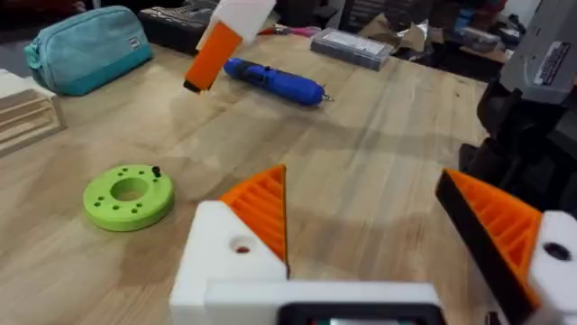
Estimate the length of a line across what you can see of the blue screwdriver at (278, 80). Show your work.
Real size ≈ 4.2 cm
Endpoints: (274, 93), (282, 71)
Apparent size = √((282 - 274)² + (93 - 71)²) = 23 px
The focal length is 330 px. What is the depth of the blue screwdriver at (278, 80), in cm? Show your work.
Depth = focal length × real size / apparent size = 330 × 4.2 / 23 = 60.3 cm
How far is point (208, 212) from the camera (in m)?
0.143
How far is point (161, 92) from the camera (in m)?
0.572
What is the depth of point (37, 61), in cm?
47.5
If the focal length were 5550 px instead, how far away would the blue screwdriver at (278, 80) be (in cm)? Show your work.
Depth = focal length × real size / apparent size = 5550 × 4.2 / 23 = 1013.5 cm
